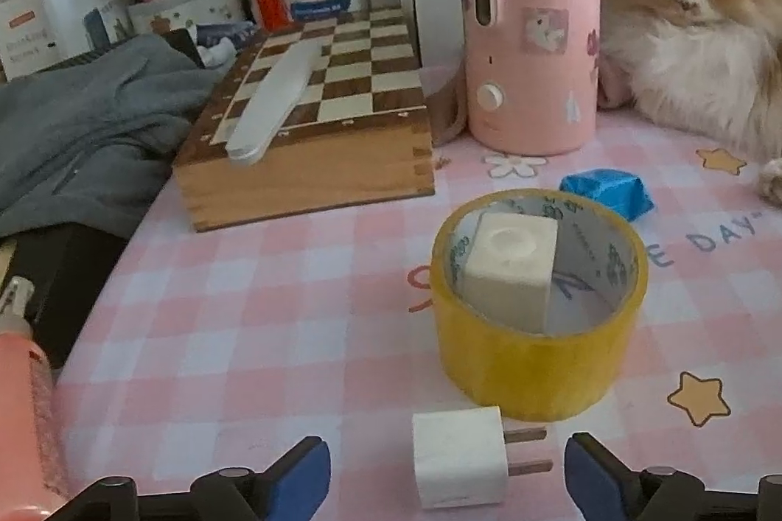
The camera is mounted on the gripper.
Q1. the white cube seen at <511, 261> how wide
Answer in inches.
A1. 1.2

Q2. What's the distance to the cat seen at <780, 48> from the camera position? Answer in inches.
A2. 11.9

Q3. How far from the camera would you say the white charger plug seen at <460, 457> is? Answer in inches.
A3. 6.4

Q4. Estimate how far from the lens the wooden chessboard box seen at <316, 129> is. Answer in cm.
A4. 27.8

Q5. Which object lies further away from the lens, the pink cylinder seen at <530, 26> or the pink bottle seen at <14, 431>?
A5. pink cylinder

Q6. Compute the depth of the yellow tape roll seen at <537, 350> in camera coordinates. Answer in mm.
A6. 175

